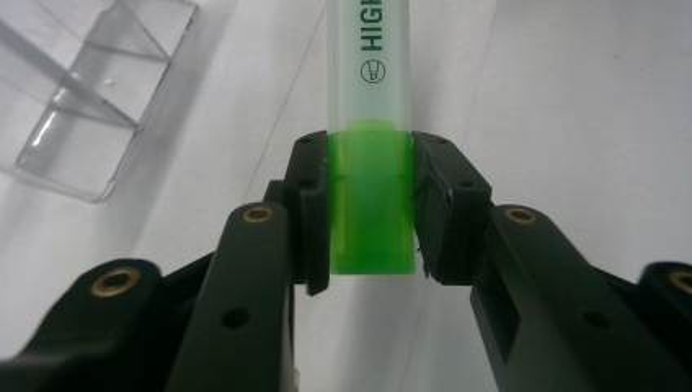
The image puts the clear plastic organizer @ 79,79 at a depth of 20 cm.
